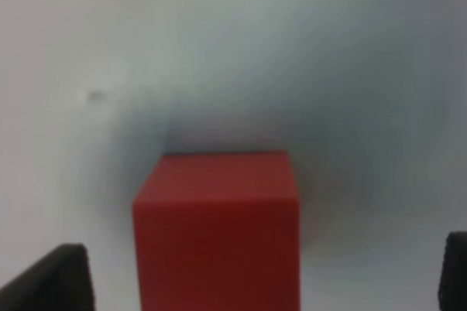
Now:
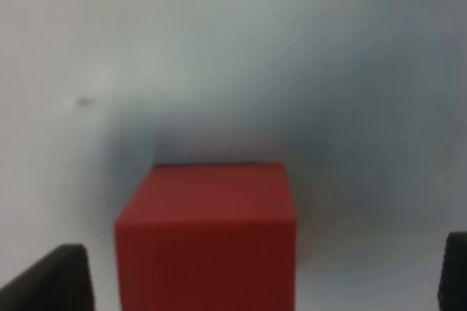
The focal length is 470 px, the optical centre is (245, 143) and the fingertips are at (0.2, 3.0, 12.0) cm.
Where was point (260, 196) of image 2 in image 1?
[265, 179]
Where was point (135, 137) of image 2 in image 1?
[144, 128]
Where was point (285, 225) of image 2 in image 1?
[288, 205]
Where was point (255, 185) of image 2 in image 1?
[259, 170]
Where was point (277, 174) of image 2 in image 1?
[280, 161]
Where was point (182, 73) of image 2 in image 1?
[188, 67]
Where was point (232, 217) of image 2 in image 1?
[240, 197]
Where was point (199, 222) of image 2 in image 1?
[210, 201]
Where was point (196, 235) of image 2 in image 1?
[207, 214]
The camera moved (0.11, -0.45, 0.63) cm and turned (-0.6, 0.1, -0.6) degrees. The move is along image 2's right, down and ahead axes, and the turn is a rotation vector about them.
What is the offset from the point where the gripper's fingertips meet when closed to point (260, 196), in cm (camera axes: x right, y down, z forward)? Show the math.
Match in image 1: (265, 179)
Lens distortion: small
Corrected for the turn = (265, 179) rotated by (0.6, -0.1, 0.6) degrees = (264, 174)
Shift in y = 174 - 196 = -22 px
Pixels from centre = 174 - 143 = 31 px
Depth = (focal length * move down - pixels from centre * move ahead) / shift = (470 * (-0.45) - 31 * 0.63) / (-22) = (-211.5 - 19.53) / (-22) = -231.03 / (-22) = 10.5 cm
Right of the camera = (x - centre x) * depth / focal length = (260 - 245) * 10.5 / 470 = 0.3 cm
Down from the camera = (y - centre y) * depth / focal length = (196 - 143) * 10.5 / 470 = 1.2 cm
Offset = (right, down, depth) - fingertips = (0.3, 1.2, 10.5) - (0.2, 3.0, 12.0) = (0.1, -1.8, -1.5) cm
If I closed now, would that point be between the fingertips? no
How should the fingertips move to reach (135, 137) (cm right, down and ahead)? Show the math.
Match in image 1: (144, 128)
Lens distortion: small
Corrected for the turn = (144, 128) rotated by (0.6, -0.1, 0.6) degrees = (143, 122)
Shift in y = 122 - 137 = -15 px
Pixels from centre = 122 - 143 = -21 px
Depth = (focal length * move down - pixels from centre * move ahead) / shift = (470 * (-0.45) - (-21) * 0.63) / (-15) = (-211.5 - (-13.23)) / (-15) = -198.27 / (-15) = 13.2 cm
Right of the camera = (x - centre x) * depth / focal length = (135 - 245) * 13.2 / 470 = -3.1 cm
Down from the camera = (y - centre y) * depth / focal length = (137 - 143) * 13.2 / 470 = -0.2 cm
Offset = (right, down, depth) - fingertips = (-3.1, -0.2, 13.2) - (0.2, 3.0, 12.0) = (-3.3, -3.2, 1.2) cm
If I closed now, would that point be between the fingertips? no
